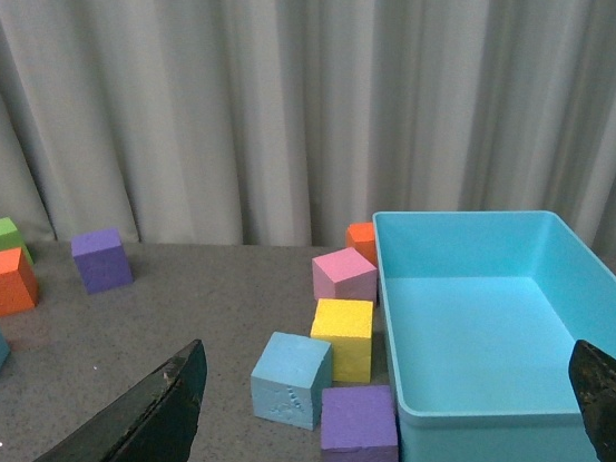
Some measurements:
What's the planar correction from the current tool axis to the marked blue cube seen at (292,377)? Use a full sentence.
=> To line the gripper up with the marked blue cube seen at (292,377) in its own frame, it should move 5.3 centimetres to the left and 22.4 centimetres down.
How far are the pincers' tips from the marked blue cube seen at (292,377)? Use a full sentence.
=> From the end effector fingertips to the marked blue cube seen at (292,377) it is 31.1 centimetres.
